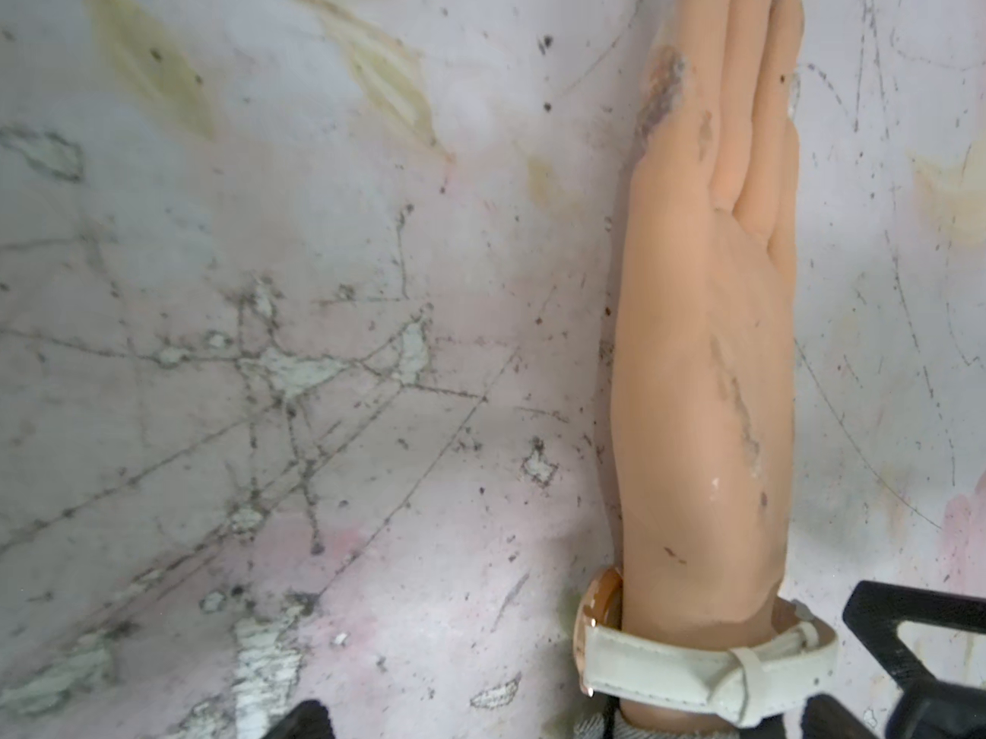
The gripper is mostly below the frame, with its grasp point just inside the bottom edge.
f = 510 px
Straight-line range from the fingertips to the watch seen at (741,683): 1.9 inches.
